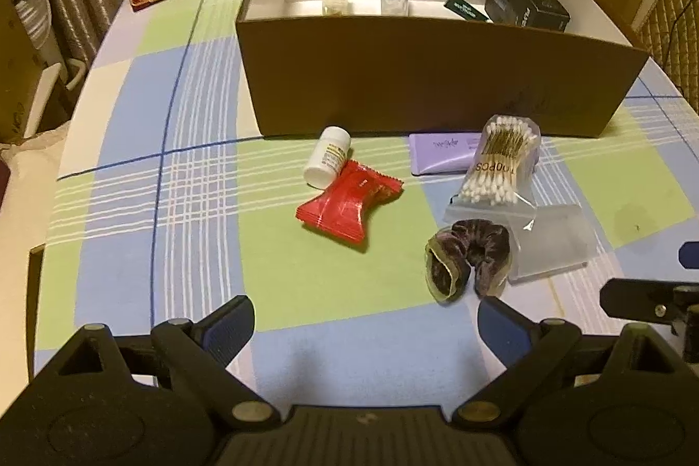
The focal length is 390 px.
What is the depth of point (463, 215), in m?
0.28
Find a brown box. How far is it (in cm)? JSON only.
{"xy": [430, 70], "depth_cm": 27.5}
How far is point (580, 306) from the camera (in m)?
0.25
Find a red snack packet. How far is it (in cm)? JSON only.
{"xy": [335, 213], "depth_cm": 26.5}
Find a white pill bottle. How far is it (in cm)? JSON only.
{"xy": [326, 161], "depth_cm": 28.8}
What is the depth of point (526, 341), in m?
0.10
